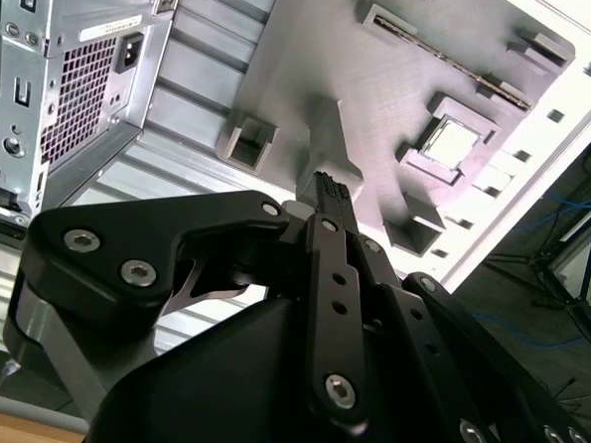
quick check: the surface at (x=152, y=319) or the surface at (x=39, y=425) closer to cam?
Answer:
the surface at (x=152, y=319)
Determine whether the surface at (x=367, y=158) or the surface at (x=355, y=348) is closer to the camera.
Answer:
the surface at (x=355, y=348)
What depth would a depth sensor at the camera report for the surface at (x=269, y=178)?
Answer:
approx. 36 cm
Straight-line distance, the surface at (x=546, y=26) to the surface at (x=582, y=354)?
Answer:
approx. 193 cm
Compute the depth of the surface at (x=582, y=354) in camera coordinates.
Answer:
approx. 171 cm
